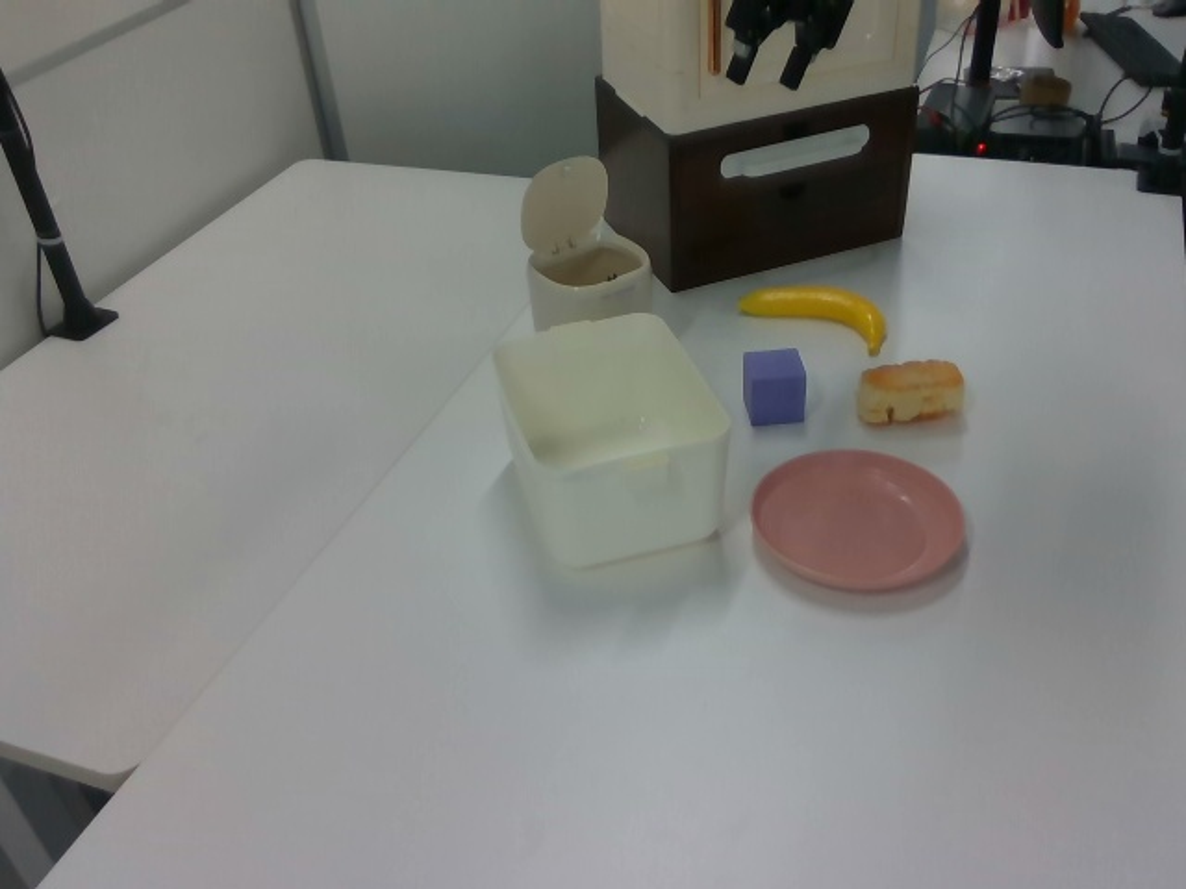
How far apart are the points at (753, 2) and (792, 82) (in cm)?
13.1
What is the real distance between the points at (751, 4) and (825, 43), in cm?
13.1
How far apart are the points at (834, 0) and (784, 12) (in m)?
0.084
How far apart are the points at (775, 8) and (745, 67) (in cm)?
5.9
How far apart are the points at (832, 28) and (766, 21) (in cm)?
9.9
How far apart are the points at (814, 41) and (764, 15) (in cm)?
7.7
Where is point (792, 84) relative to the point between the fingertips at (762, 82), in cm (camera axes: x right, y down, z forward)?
3.3, -0.5, 2.2
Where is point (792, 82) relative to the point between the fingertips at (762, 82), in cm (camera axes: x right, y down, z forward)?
3.3, -0.7, 2.2
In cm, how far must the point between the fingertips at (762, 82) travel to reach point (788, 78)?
4.0
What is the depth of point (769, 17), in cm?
105.8
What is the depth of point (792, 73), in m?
1.143
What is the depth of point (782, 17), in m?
1.057
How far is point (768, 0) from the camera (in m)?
1.067
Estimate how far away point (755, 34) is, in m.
1.059
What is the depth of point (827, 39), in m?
1.128
